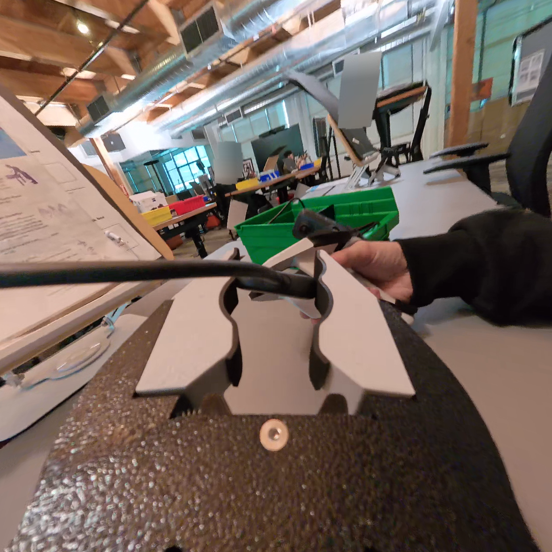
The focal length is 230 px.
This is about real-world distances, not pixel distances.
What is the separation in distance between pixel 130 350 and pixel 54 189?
0.407 m

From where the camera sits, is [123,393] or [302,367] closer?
[123,393]

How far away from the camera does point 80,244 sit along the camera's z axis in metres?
0.325

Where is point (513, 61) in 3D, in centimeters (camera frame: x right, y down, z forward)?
(125.3, -113.2, 122.0)

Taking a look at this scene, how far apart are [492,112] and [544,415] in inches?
225.04

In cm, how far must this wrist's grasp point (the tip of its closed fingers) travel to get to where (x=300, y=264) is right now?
6.7

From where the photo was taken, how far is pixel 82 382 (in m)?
0.322

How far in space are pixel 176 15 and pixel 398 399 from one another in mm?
5577

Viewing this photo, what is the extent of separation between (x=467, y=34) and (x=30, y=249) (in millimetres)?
4276

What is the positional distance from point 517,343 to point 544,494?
0.124 m

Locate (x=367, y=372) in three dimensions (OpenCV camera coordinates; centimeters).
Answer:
(2.6, 2.8, 6.7)

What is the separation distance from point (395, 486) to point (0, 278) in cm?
9.3

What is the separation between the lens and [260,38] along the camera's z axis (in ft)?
13.464

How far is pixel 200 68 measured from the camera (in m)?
3.573

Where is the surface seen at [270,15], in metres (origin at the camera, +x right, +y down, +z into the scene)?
(-0.069, -3.225, 2.863)

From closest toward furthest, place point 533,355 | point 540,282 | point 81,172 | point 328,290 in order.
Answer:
1. point 328,290
2. point 533,355
3. point 540,282
4. point 81,172

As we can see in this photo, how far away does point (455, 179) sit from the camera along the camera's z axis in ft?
2.700

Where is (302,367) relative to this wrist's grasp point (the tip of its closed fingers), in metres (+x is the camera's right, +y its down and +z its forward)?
(0.029, 0.113, 0.097)

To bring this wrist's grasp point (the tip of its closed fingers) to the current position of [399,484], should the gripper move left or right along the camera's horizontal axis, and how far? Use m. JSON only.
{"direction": "right", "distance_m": 0.023}

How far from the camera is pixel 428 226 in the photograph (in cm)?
50.3

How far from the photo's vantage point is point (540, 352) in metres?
0.197

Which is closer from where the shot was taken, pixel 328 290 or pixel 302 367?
pixel 328 290

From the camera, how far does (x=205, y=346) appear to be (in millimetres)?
74

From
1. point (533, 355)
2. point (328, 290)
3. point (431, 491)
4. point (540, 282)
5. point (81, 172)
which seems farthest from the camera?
point (81, 172)

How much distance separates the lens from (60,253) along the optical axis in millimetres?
306

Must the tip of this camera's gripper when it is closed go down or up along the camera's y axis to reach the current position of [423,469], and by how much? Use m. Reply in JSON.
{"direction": "down", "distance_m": 0.052}

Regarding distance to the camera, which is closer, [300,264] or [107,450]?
[107,450]
